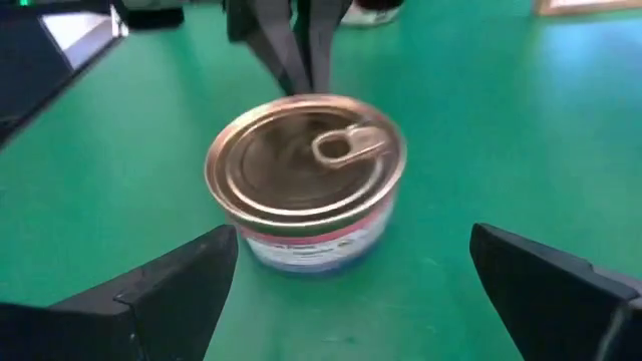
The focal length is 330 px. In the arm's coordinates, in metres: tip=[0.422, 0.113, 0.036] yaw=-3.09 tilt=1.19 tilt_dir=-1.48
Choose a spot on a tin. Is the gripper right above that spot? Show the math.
Tin: pixel (319, 219)
Going straight down, the gripper lands at: (357, 297)
Offset right in the image ~ -0.013 m
Offset up in the image ~ 0.009 m
Image right, in the arm's axes = (cos(yaw), sin(yaw)) = (cos(-3.09), sin(-3.09)) = (-0.999, -0.052)
Image up, in the arm's axes = (-sin(yaw), cos(yaw)) = (0.052, -0.999)
Move = offset right * image right + offset up * image up = -0.013 * (-0.999, -0.052) + 0.009 * (0.052, -0.999) = (0.013, -0.008) m
Target = tip + move = (0.422, 0.113) + (0.013, -0.008) = (0.435, 0.105) m
Distance to move = sqrt(0.013**2 + (-0.008)**2) = 0.015 m
Lined up (within 0.02 m)? 0.015 < 0.02, so yes
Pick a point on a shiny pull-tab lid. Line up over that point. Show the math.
Shiny pull-tab lid: pixel (346, 145)
Going straight down, the gripper lands at: (357, 297)
Offset right in the image ~ -0.001 m
Offset up in the image ~ 0.047 m
Image right, in the arm's axes = (cos(yaw), sin(yaw)) = (cos(-3.09), sin(-3.09)) = (-0.999, -0.052)
Image up, in the arm's axes = (-sin(yaw), cos(yaw)) = (0.052, -0.999)
Move = offset right * image right + offset up * image up = -0.001 * (-0.999, -0.052) + 0.047 * (0.052, -0.999) = (0.003, -0.047) m
Target = tip + move = (0.422, 0.113) + (0.003, -0.047) = (0.425, 0.066) m
Distance to move = sqrt(0.003**2 + (-0.047)**2) = 0.047 m
Already lined up (within 0.02 m)? 0.047 >= 0.02, so no
